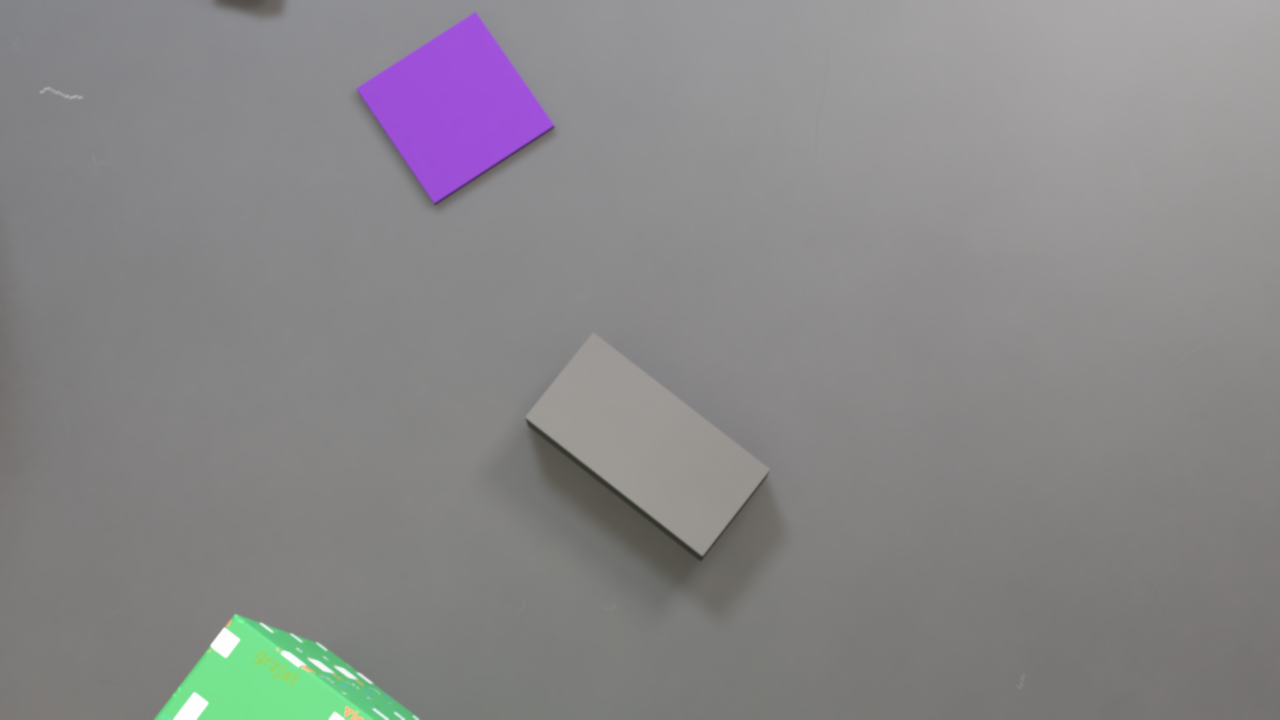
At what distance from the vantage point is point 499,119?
29.44 inches

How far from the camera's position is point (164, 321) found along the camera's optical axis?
739 mm

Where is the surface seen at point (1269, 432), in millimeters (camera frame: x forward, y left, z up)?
(732, -207, -24)

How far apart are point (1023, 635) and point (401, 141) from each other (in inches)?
10.34

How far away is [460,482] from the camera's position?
2.392ft

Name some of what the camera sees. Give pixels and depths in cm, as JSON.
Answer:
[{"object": "tile", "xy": [455, 108], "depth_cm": 74.9}]

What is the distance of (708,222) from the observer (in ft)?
2.443

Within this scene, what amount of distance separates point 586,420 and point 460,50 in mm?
137

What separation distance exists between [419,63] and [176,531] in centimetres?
17.6

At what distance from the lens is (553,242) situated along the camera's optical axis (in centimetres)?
74.3

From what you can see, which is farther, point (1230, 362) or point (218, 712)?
point (1230, 362)

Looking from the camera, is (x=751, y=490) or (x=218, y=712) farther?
(x=751, y=490)

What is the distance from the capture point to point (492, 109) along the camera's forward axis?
74.8 cm

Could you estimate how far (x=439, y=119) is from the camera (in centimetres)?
74.8

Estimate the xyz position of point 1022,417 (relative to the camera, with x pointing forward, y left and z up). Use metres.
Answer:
(0.733, -0.126, -0.019)

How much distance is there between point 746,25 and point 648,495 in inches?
6.60

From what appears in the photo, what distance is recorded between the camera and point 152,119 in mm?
751
